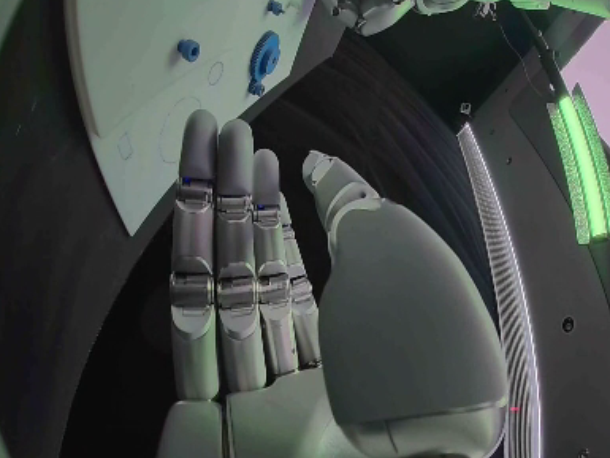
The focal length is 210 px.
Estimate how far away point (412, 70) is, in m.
2.239
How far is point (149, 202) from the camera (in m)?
0.181
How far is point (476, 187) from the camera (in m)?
2.023
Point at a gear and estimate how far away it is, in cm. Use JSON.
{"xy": [265, 53], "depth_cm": 24.8}
